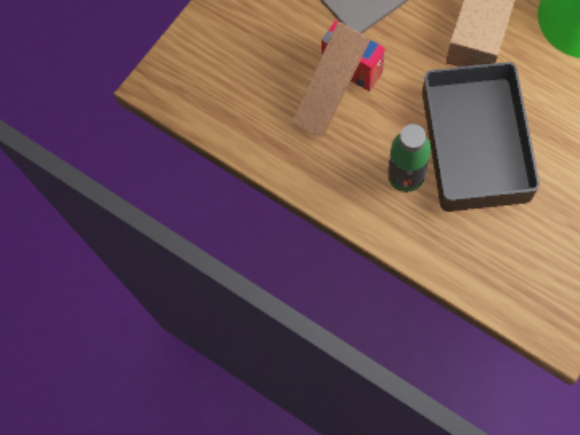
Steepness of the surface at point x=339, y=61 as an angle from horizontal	35 deg
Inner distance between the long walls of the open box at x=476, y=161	4.5 inches
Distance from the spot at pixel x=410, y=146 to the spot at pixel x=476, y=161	5.8 inches
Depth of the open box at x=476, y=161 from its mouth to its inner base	1.5 inches
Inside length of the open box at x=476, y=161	7.0 inches
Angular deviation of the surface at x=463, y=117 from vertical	90 deg
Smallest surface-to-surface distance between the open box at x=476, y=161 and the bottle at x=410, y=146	0.5 inches
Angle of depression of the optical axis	68 deg
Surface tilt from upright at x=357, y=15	90 deg
